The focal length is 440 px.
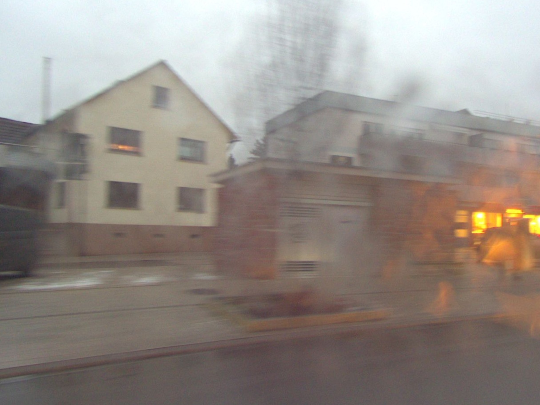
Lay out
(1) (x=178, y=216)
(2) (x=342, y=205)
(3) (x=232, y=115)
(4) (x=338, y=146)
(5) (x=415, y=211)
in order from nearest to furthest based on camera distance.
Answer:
(3) (x=232, y=115) → (2) (x=342, y=205) → (5) (x=415, y=211) → (1) (x=178, y=216) → (4) (x=338, y=146)

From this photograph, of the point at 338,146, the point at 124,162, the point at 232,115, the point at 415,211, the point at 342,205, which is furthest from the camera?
the point at 338,146

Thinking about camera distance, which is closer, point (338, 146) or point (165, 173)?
point (165, 173)

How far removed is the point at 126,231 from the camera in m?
22.4

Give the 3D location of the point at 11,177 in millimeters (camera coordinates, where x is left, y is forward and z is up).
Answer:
(13745, 23020, 1257)

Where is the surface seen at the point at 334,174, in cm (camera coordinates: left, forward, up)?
(-182, 1244, 74)

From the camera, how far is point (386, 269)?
12.5 metres

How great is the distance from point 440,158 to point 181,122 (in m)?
20.7

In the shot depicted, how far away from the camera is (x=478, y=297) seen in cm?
914

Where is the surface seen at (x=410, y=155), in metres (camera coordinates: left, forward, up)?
(-10.56, 33.40, 3.34)

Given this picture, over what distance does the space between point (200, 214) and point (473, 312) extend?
19.0 metres

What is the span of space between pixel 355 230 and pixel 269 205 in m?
2.96

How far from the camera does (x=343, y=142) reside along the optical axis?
31.1 metres

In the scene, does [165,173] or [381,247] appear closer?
[381,247]

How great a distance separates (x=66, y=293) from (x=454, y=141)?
1220 inches

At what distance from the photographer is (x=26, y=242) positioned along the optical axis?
1175cm

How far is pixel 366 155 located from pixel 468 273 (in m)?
19.8

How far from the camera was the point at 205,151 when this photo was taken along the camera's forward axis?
25.4 metres

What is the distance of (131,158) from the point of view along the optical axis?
22677mm

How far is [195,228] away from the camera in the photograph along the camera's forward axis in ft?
81.4

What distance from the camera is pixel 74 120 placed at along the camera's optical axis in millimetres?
21282

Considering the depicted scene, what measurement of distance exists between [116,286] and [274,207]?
4.37 meters

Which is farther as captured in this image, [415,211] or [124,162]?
[124,162]
